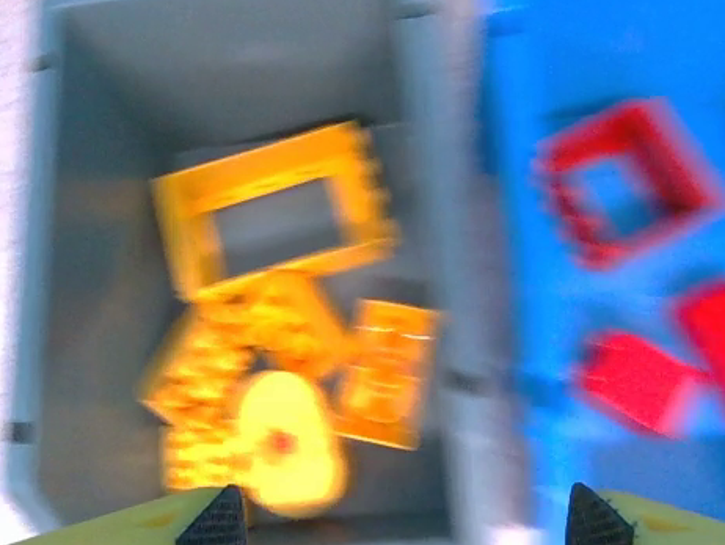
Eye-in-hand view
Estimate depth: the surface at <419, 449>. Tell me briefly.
From where the picture was taken, the surface at <419, 449> is about 28.3 cm away.
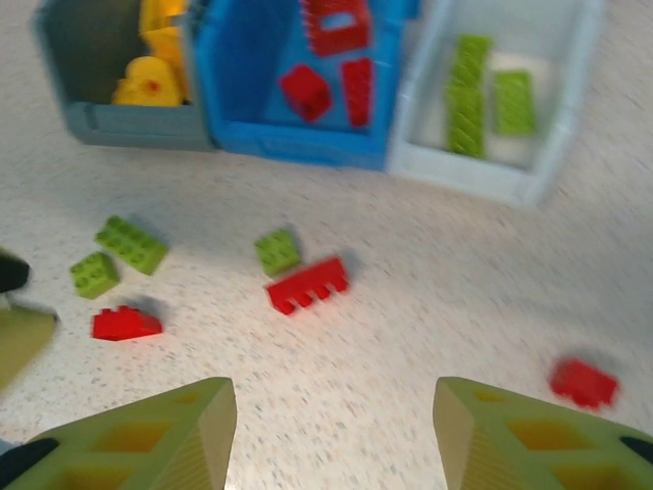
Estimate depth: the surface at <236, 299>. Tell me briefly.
From where the picture was taken, the surface at <236, 299> is about 35.3 cm away.
